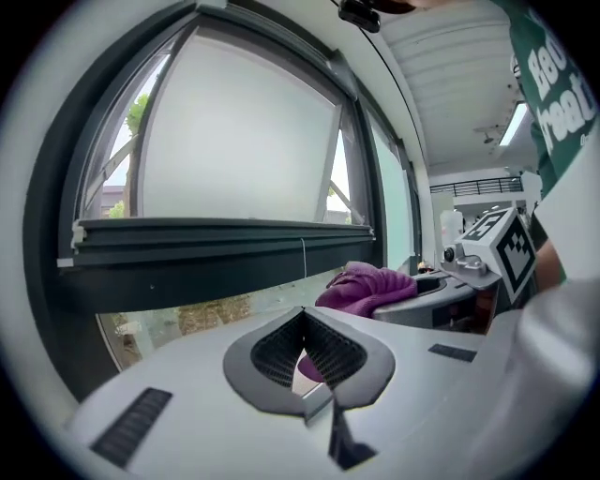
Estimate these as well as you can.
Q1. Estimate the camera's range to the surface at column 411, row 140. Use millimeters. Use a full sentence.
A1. The camera is separated from the surface at column 411, row 140 by 1580 mm.

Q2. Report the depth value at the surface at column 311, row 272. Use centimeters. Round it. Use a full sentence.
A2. From the viewpoint of this photo, the surface at column 311, row 272 is 33 cm away.

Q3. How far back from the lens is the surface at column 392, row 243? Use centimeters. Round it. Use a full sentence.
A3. The z-distance from the camera to the surface at column 392, row 243 is 107 cm.

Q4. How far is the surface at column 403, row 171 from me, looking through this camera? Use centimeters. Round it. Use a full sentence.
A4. Looking through the camera, the surface at column 403, row 171 is about 165 cm away.

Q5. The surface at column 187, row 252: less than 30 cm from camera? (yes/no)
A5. yes

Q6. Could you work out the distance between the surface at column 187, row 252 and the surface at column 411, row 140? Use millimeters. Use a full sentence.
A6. The distance of the surface at column 187, row 252 from the surface at column 411, row 140 is about 2790 mm.

